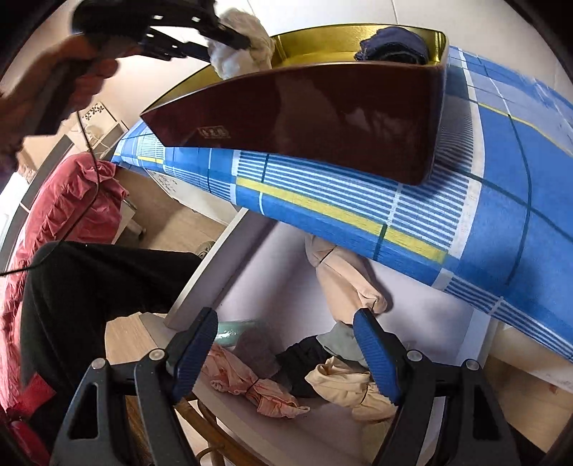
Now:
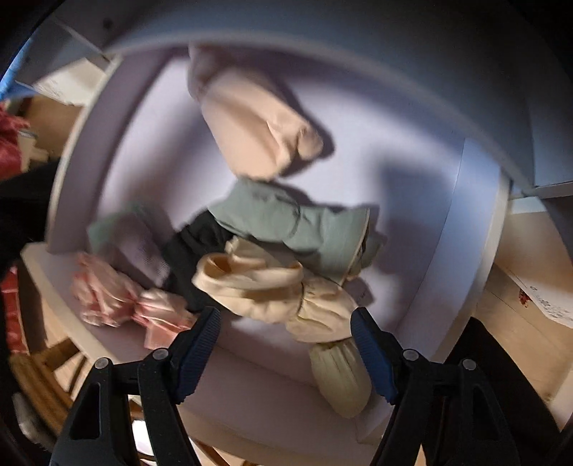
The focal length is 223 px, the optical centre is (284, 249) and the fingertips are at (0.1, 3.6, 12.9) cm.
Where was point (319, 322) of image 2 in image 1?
[374, 407]
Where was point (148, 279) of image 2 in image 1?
[263, 372]
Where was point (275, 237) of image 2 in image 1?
[354, 358]
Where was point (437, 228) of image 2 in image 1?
[454, 352]
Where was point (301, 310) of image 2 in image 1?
[364, 400]
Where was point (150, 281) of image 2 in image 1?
[265, 374]
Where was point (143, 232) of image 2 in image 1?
[262, 342]
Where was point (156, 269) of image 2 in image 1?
[270, 367]
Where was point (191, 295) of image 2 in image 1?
[296, 386]
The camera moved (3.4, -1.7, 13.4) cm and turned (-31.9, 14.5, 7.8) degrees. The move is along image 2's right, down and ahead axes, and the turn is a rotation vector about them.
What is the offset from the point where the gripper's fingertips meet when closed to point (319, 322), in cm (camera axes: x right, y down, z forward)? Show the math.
Same point in image 1: (374, 407)
Lens distortion: too large to triangulate
Depth by eye ~ 16.4 cm
Right of the camera ~ 2.8 cm
Down from the camera ~ 5.6 cm
Offset = (right, down, depth) - fingertips = (2.8, 5.6, 16.4) - (0.1, 3.6, 12.9) = (2.7, 2.0, 3.5) cm
Would closing now pinch that exact spot? no
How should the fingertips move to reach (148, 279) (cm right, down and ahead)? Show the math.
Same point in image 1: (263, 372)
Lens distortion: too large to triangulate
Depth by eye ~ 20.8 cm
Right of the camera ~ -14.8 cm
Down from the camera ~ 3.3 cm
Offset = (right, down, depth) - fingertips = (-14.8, 3.3, 20.8) - (0.1, 3.6, 12.9) = (-14.9, -0.3, 7.9) cm
Would closing now pinch that exact spot? no
